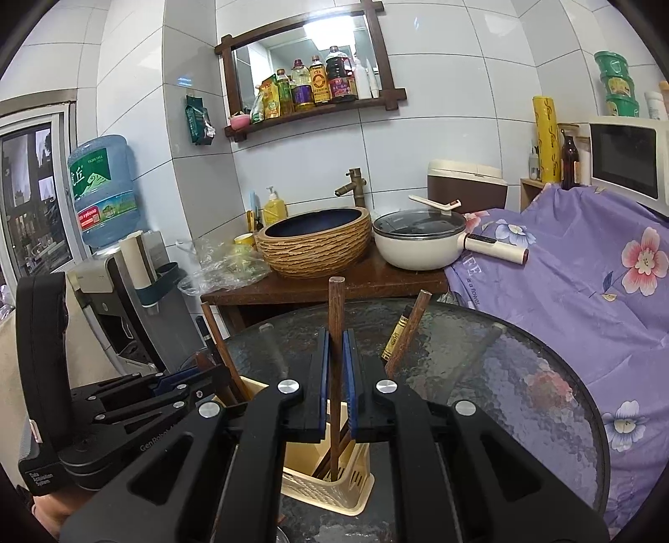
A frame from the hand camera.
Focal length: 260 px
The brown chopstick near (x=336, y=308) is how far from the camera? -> It's about 0.131 m away.
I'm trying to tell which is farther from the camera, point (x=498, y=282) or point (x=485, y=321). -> Point (x=498, y=282) is the more distant one.
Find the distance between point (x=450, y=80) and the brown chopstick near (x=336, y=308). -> ~1.127 m
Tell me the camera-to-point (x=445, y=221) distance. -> 0.672 m.
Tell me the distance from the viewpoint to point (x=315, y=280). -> It's about 0.771 m away.
